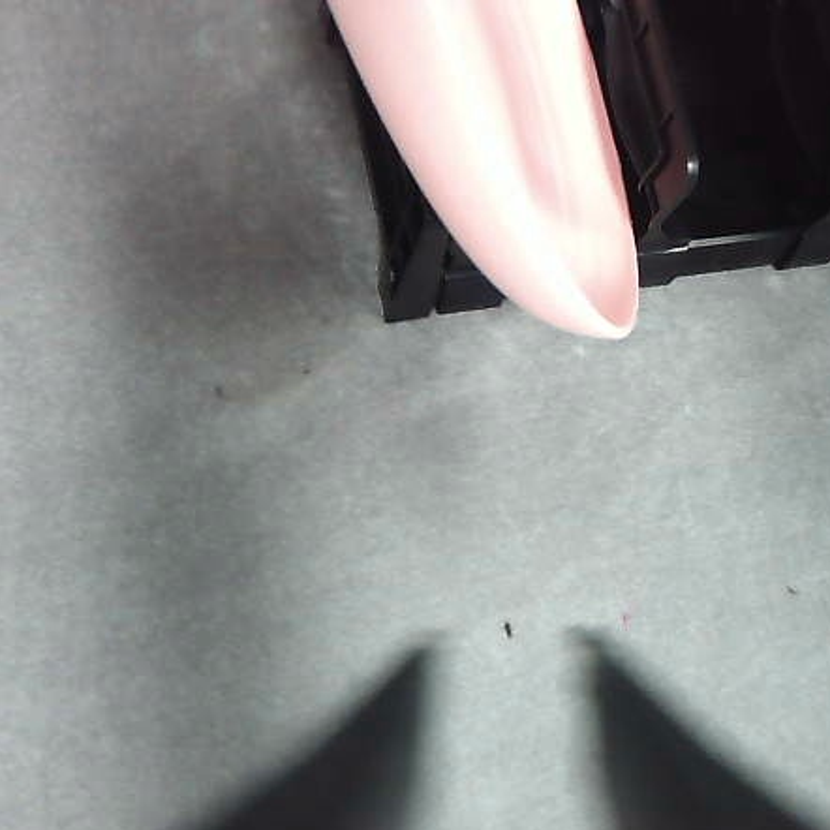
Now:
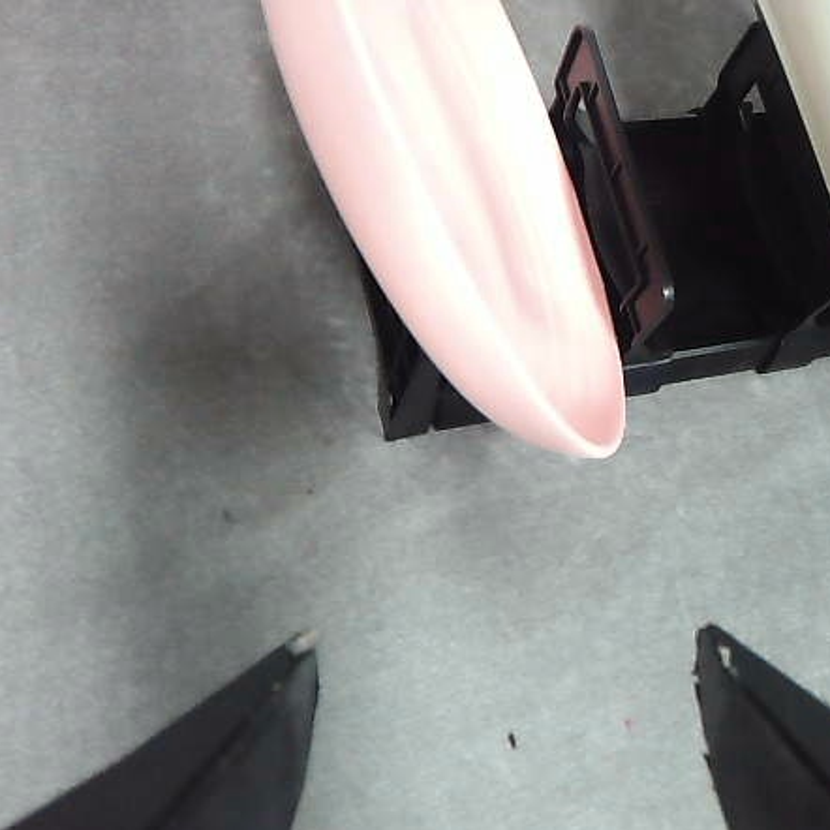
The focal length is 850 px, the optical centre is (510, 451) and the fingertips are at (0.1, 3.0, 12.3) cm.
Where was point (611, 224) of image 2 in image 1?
[632, 93]
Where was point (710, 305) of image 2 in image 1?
[730, 191]
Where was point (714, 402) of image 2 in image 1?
[729, 298]
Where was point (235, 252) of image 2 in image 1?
[228, 112]
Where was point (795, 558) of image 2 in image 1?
[801, 461]
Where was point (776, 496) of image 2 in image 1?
[787, 398]
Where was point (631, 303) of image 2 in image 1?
[651, 181]
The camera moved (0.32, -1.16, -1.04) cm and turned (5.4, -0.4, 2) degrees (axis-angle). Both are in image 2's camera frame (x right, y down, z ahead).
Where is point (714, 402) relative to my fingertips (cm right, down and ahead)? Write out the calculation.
Match in image 1: (729, 298)
Lens distortion: small
Without the rotation = (729, 298) rotated by (-5.4, 0.4, -2) degrees = (728, 372)
Parallax in y = 372 - 402 = -30 px
Pixels from centre = 372 - 451 = -79 px
Depth = (focal length * move down - pixels from centre * move ahead) / parallax = (850 * (-1.16) - (-79) * (-1.04)) / (-30) = (-986 - 82.16) / (-30) = -1068.16 / (-30) = 35.6 cm
Right of the camera = (x - centre x) * depth / focal length = (714 - 510) * 35.6 / 850 = 8.5 cm
Down from the camera = (y - centre y) * depth / focal length = (402 - 451) * 35.6 / 850 = -2.1 cm
From the fingertips = (right, down, depth) - fingertips = (8.5, -2.1, 35.6) - (0.1, 3.0, 12.3) = (8.4, -5.1, 23.3) cm
Between the fingers? no
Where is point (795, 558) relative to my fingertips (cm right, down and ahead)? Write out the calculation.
Match in image 1: (801, 461)
Lens distortion: small
Without the rotation = (801, 461) rotated by (-5.4, 0.4, -2) degrees = (811, 531)
Parallax in y = 531 - 558 = -27 px
Pixels from centre = 531 - 451 = 80 px
Depth = (focal length * move down - pixels from centre * move ahead) / parallax = (850 * (-1.16) - 80 * (-1.04)) / (-27) = (-986 - (-83.2)) / (-27) = -902.8 / (-27) = 33.4 cm
Right of the camera = (x - centre x) * depth / focal length = (795 - 510) * 33.4 / 850 = 11.2 cm
Down from the camera = (y - centre y) * depth / focal length = (558 - 451) * 33.4 / 850 = 4.2 cm
From the fingertips = (right, down, depth) - fingertips = (11.2, 4.2, 33.4) - (0.1, 3.0, 12.3) = (11.1, 1.2, 21.1) cm
Between the fingers? no
